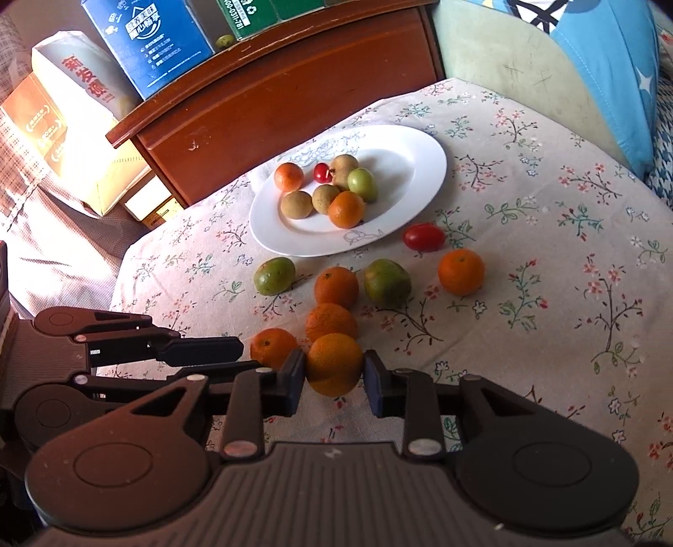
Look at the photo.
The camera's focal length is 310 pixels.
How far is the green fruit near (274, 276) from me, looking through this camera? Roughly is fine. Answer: 238mm
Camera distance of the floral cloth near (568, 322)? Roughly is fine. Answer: 148mm
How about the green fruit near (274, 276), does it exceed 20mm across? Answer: yes
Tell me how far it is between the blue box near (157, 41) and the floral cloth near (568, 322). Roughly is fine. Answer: 576mm
